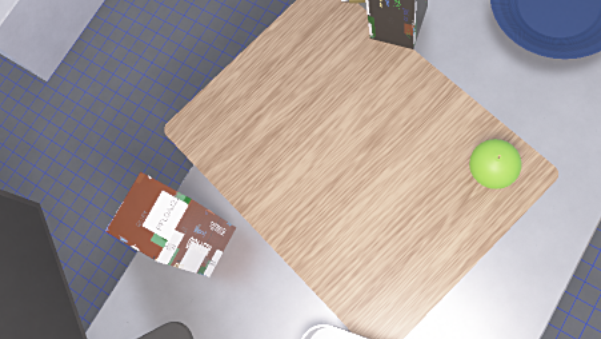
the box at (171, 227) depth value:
69 centimeters
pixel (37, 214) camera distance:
78 centimeters
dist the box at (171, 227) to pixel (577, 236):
50 centimeters
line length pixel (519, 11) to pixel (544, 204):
27 centimeters
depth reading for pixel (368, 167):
87 centimeters
